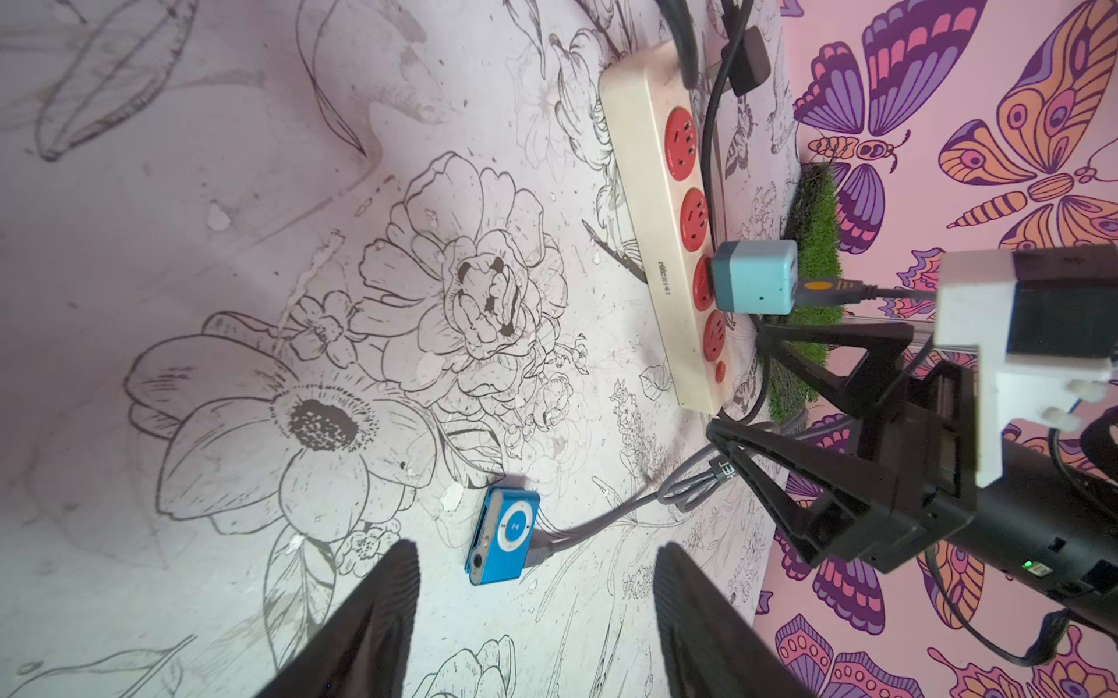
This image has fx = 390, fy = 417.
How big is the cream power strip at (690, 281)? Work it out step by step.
Physical size ~ 24.5 cm
Edge pixels: (633, 53), (721, 405)
Apparent size = sqrt((721 - 633)**2 + (405 - 53)**2) = 363 px
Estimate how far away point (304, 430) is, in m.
0.129
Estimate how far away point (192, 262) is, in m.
0.105
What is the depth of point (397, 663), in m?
0.084
